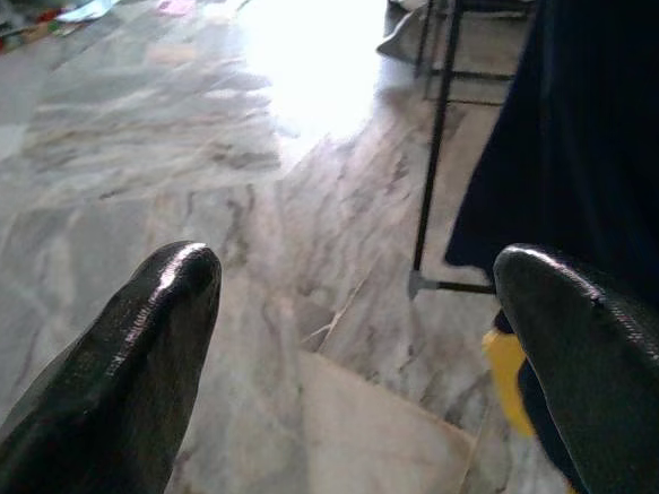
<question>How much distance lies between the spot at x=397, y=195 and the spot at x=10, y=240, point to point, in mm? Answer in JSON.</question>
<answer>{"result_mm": 847}</answer>
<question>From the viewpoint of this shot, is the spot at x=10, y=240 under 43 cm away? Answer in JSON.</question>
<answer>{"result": false}</answer>
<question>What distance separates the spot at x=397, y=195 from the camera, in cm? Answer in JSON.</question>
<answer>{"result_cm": 108.0}</answer>
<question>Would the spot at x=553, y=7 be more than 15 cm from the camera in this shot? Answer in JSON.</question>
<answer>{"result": true}</answer>
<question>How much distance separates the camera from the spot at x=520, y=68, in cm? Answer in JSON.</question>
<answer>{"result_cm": 31.8}</answer>
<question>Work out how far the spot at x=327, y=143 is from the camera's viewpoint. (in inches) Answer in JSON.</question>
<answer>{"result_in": 46.9}</answer>
